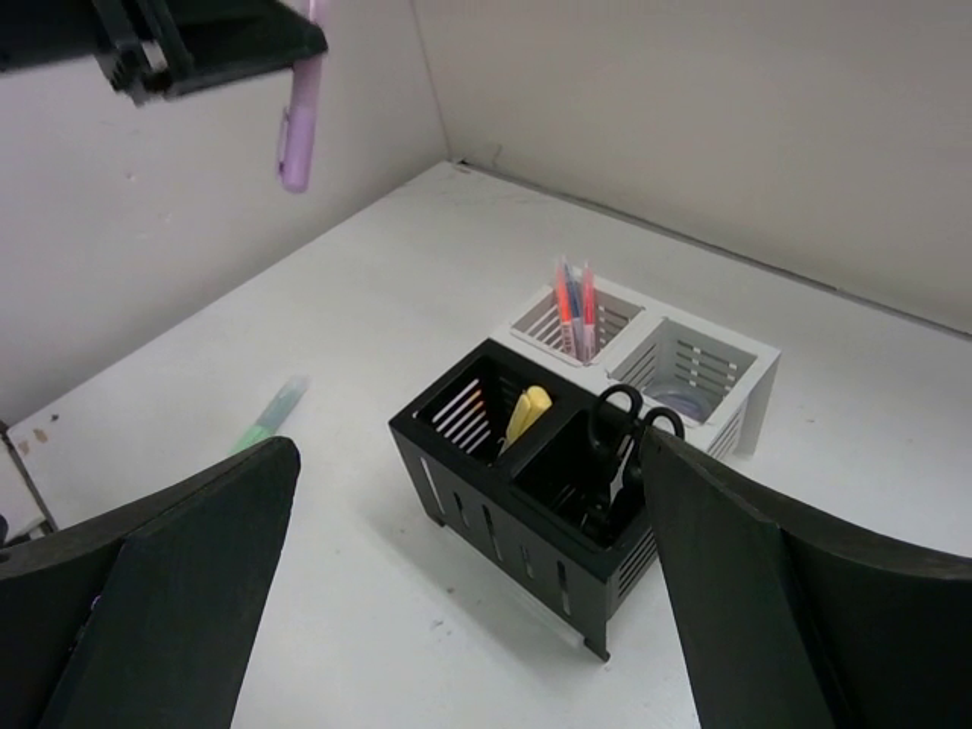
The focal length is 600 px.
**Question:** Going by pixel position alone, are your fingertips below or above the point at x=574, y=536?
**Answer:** Above

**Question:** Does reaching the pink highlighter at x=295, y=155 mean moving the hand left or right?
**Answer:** Left

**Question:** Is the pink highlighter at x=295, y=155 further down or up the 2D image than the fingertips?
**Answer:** Up

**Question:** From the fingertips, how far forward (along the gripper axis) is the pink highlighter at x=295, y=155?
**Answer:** About 0.217 metres

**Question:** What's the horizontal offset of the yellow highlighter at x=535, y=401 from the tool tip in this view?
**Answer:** 0.038 metres right

